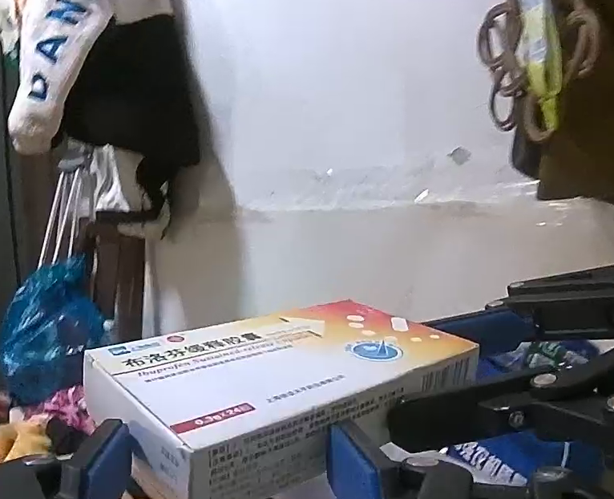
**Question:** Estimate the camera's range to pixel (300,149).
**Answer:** About 1.213 m.

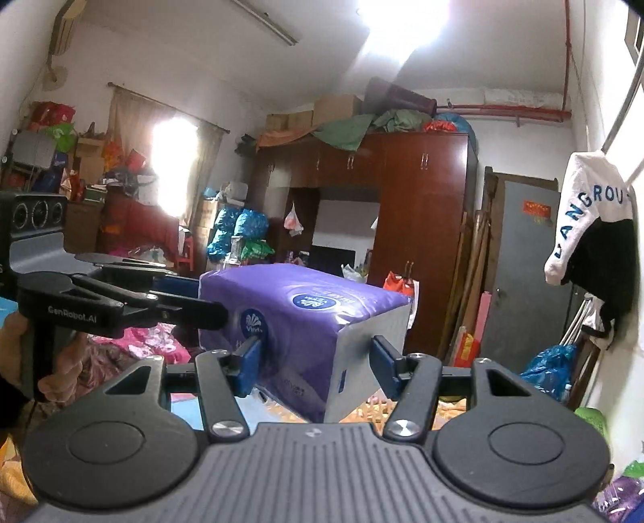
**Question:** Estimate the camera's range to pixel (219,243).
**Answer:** About 3.387 m.

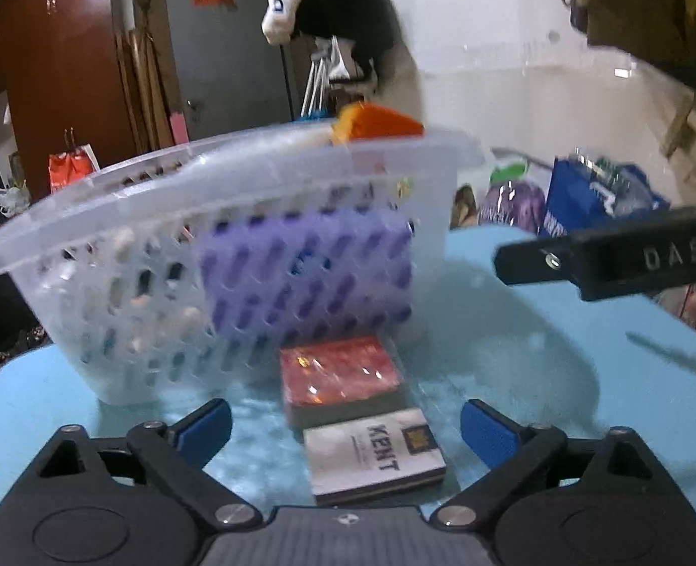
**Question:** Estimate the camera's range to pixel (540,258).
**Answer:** About 0.136 m.

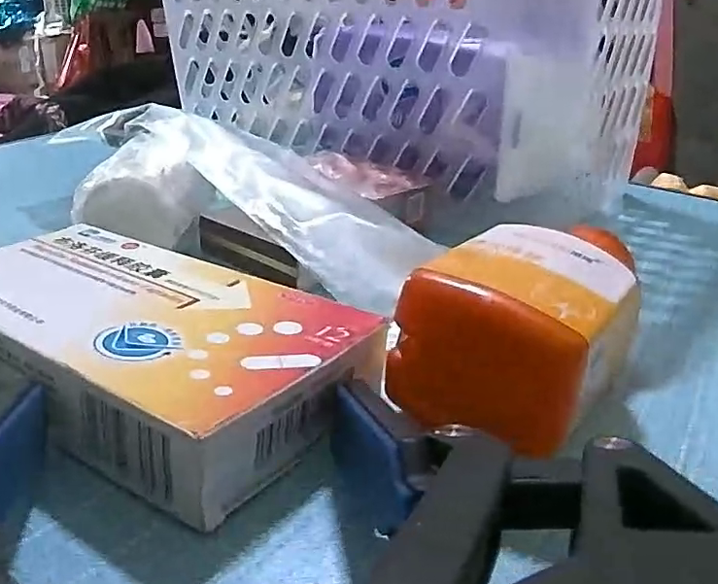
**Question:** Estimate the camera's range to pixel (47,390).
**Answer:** About 0.138 m.

